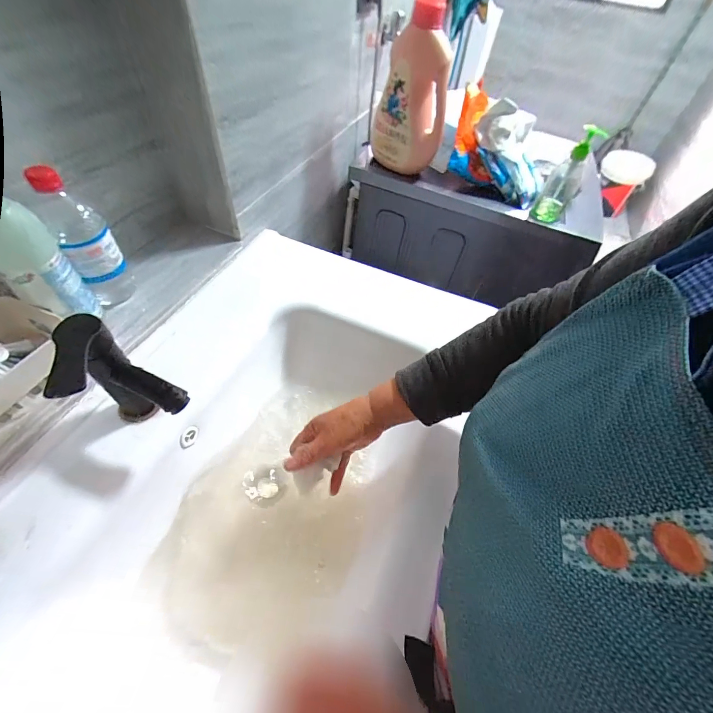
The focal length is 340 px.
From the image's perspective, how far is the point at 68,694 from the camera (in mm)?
305

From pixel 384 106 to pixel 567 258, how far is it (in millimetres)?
504

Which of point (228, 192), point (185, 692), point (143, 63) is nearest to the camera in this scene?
point (185, 692)

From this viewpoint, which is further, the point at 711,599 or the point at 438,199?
the point at 438,199

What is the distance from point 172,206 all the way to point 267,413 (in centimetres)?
38.5

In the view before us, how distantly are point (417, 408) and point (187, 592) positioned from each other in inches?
13.98

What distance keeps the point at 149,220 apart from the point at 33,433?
0.35m

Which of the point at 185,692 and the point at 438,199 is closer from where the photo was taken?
the point at 185,692

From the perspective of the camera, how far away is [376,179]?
2.451 feet

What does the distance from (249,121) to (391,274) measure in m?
0.32

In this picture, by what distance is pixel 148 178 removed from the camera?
1.747 ft

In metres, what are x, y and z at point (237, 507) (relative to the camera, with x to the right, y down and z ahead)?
(-0.171, 0.218, 0.488)

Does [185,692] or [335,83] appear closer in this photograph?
[185,692]

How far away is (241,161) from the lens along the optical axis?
534mm

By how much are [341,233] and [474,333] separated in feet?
2.20

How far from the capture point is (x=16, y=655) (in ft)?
1.00

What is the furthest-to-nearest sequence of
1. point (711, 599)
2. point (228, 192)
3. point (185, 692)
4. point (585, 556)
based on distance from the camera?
point (228, 192)
point (185, 692)
point (585, 556)
point (711, 599)

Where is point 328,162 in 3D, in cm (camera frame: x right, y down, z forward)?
(-6.6, -46.3, 80.2)

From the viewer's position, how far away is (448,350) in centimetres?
37.8

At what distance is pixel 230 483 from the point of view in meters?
0.50

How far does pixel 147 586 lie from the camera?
39.4cm

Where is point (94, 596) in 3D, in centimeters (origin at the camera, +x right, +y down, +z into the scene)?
(-27.9, 25.6, 36.3)

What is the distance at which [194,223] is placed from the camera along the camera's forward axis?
1.980 feet
